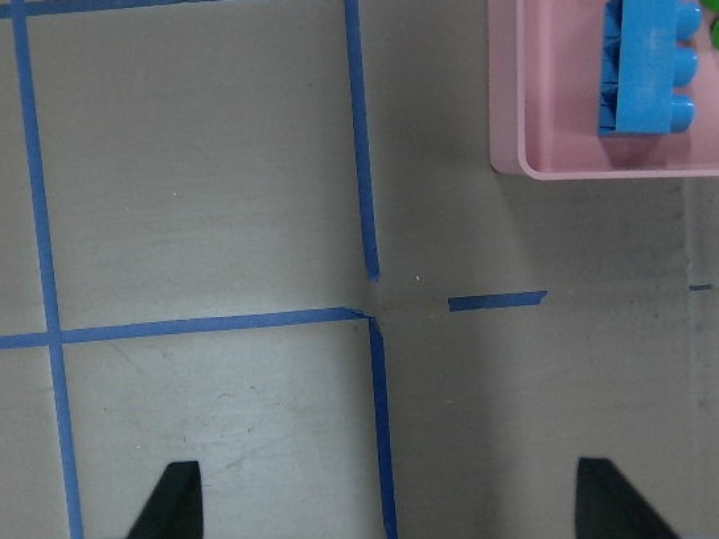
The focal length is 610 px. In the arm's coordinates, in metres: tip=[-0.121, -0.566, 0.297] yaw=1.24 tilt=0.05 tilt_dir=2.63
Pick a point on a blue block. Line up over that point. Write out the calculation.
Blue block: at (648, 20)
Where the gripper would land: (358, 298)
Error right in the image ≈ 0.197 m
Error up in the image ≈ 0.195 m
Image right, in the arm's axes = (cos(yaw), sin(yaw)) = (cos(1.24), sin(1.24)) = (0.325, 0.946)
Image up, in the arm's axes = (-sin(yaw), cos(yaw)) = (-0.946, 0.325)
Move = error right × image right + error up × image up = 0.197 × (0.325, 0.946) + 0.195 × (-0.946, 0.325) = (-0.120, 0.250) m
Goal = tip + move = (-0.121, -0.566) + (-0.120, 0.250) = (-0.241, -0.316) m
Length of the move = √((-0.120)² + 0.250²) = 0.277 m
Lined up to begin with (within 0.02 m)? 0.277 ≥ 0.02, so no
